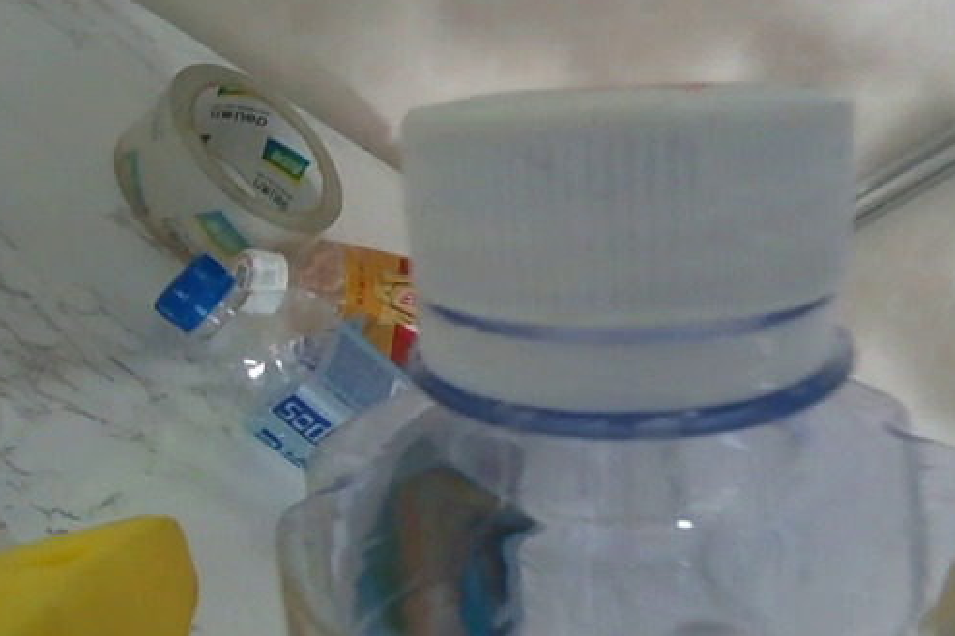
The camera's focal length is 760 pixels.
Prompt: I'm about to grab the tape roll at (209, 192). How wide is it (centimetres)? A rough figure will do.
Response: It's about 9 cm across.

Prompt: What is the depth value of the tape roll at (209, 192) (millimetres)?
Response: Maybe 347 mm.

